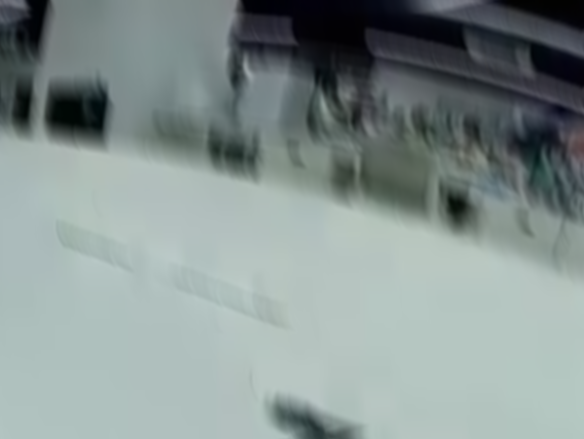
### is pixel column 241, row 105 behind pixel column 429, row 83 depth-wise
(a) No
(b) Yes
a

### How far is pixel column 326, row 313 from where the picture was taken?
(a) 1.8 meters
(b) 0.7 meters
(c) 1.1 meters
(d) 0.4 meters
d

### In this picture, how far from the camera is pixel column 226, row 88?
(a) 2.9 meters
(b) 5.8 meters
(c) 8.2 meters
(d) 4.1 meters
a

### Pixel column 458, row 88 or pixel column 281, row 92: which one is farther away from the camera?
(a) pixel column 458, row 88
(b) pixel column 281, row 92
a

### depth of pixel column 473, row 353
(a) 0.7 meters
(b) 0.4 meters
b

